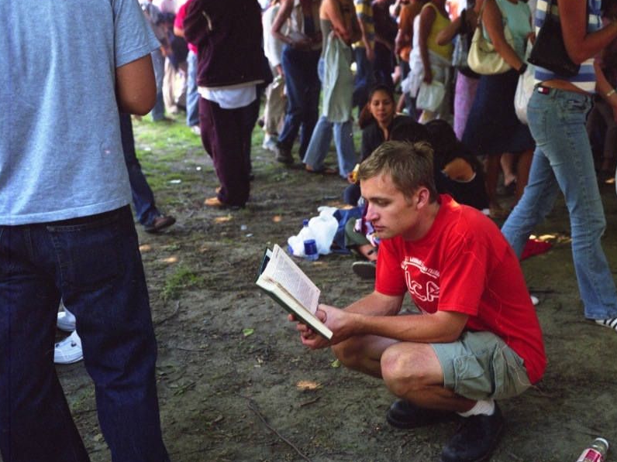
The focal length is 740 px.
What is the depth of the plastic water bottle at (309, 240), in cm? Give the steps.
Endpoints: (304, 221), (312, 260)
Real size ≈ 31.4 cm
Size in the image = √((312 - 304)² + (260 - 221)²) = 40 px
Depth = focal length · real size / size in the image = 740 · 31.4 / 40 = 580.9 cm
